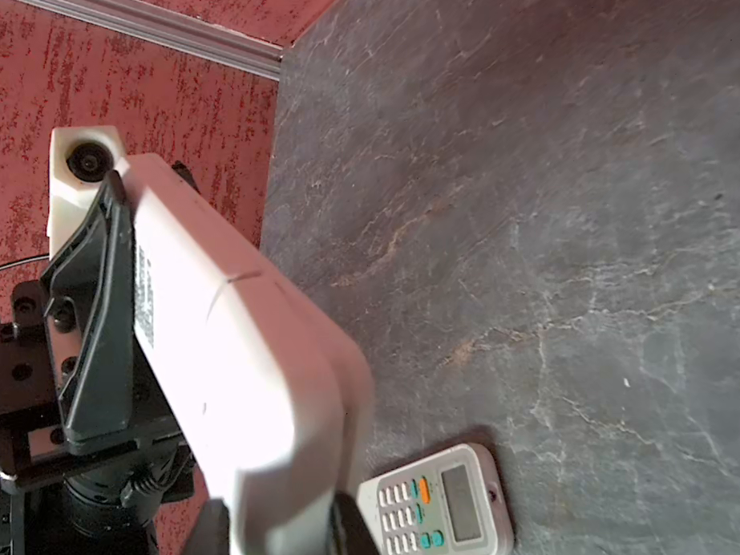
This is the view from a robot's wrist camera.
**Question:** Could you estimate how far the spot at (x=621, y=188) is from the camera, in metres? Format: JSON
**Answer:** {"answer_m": 0.293}

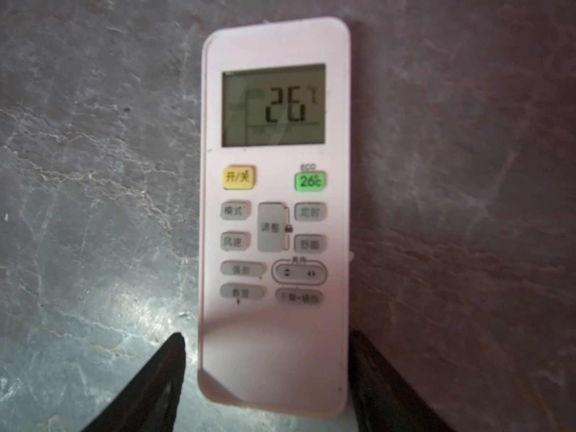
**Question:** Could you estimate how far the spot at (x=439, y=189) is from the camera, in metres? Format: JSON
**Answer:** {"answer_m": 0.100}

